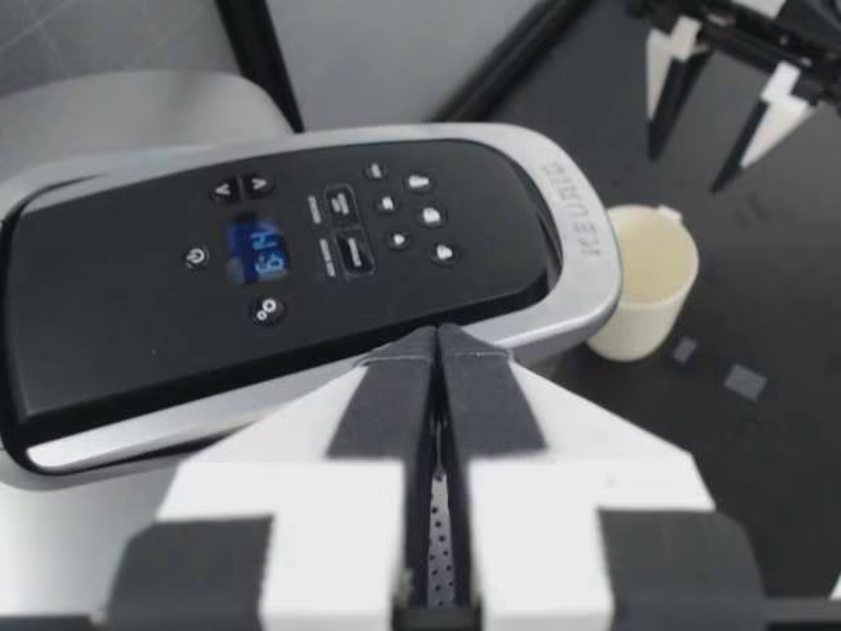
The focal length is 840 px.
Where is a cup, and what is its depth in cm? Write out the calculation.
Location: (659, 250)
Edges: (634, 359), (658, 207)
Size in pixels = sqrt((658 - 634)**2 + (359 - 207)**2) = 154 px
Real size ~ 10.5 cm
Depth = focal length * real size / size in pixels = 840 * 10.5 / 154 = 57.3 cm
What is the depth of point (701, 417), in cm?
55.8
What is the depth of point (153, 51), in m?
0.425
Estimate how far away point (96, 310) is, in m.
0.256
